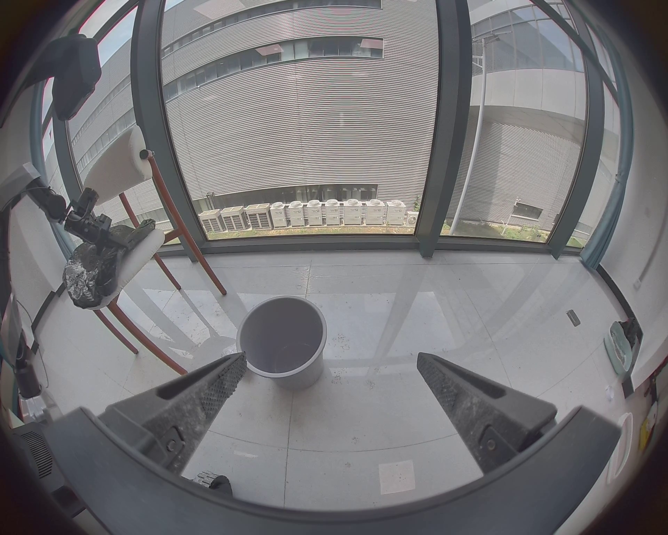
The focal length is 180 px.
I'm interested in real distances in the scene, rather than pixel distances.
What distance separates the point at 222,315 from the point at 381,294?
0.715 meters

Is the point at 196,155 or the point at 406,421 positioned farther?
the point at 196,155

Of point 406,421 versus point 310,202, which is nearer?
point 406,421

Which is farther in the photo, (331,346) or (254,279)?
(254,279)

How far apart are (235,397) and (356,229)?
969 mm

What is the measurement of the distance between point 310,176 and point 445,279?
85.9cm

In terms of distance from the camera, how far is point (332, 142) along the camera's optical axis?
2.438 ft

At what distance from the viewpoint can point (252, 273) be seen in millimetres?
923

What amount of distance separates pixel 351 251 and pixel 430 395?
785 mm

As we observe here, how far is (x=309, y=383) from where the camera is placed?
0.489 metres

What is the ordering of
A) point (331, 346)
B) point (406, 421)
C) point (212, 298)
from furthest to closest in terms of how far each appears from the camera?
1. point (212, 298)
2. point (331, 346)
3. point (406, 421)

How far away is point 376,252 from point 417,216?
1.051 ft

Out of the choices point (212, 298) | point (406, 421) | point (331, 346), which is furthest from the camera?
point (212, 298)

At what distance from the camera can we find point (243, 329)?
0.424 meters

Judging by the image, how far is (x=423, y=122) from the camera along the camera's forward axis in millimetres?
654

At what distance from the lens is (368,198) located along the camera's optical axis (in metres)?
0.915

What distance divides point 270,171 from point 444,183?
2.743 ft

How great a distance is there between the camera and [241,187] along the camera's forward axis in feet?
2.882

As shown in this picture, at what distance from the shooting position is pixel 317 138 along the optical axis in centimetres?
73.3

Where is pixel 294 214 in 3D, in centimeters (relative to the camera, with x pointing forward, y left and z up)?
(98.3, 22.1, 30.0)

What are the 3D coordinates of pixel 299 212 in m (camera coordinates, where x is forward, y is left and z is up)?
(0.977, 0.190, 0.306)

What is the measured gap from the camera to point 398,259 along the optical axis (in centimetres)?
96.1

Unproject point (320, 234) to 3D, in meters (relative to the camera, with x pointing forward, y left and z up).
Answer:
(1.061, 0.081, 0.196)
